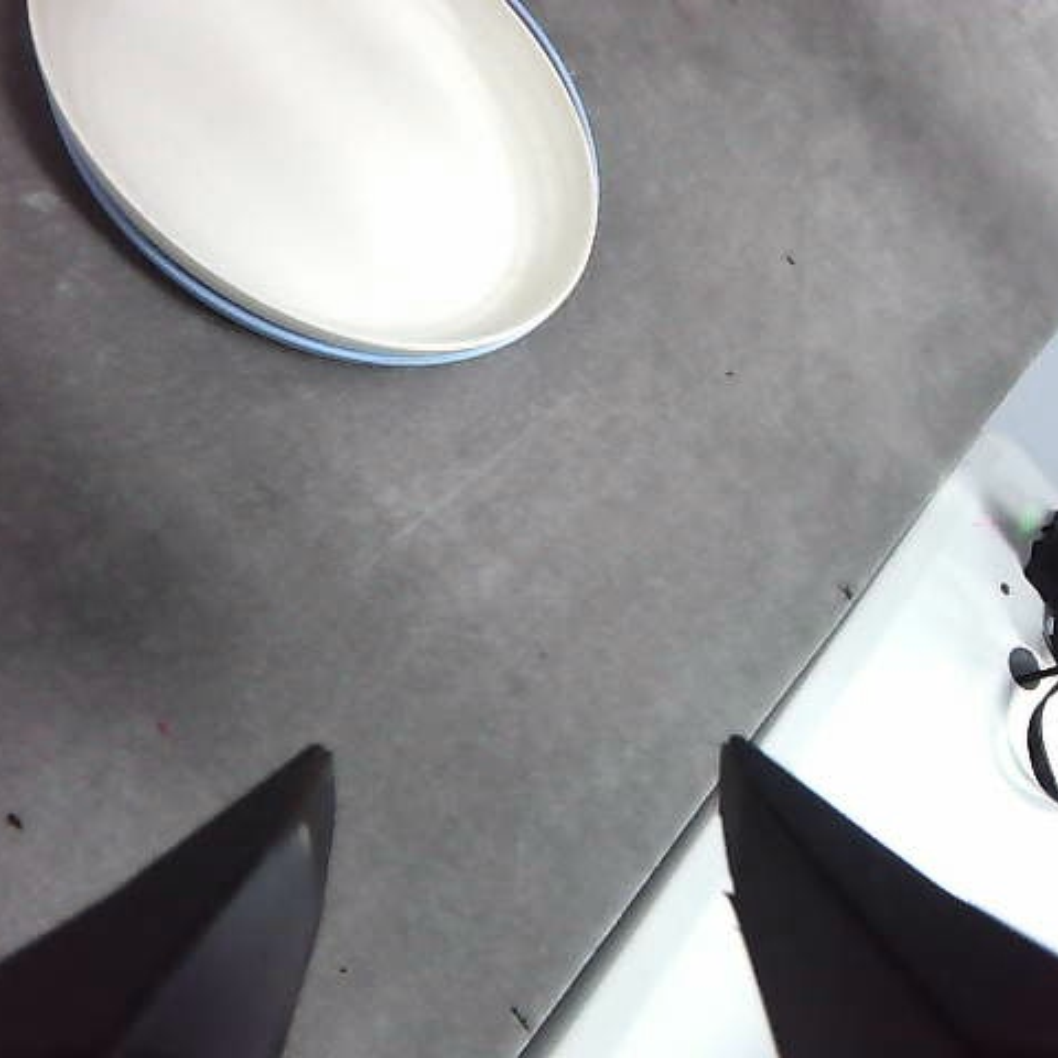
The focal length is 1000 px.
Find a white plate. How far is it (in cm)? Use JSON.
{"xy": [364, 170], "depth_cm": 37.5}
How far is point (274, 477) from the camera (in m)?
0.33
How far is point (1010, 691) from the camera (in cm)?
45.5
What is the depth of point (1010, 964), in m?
0.07
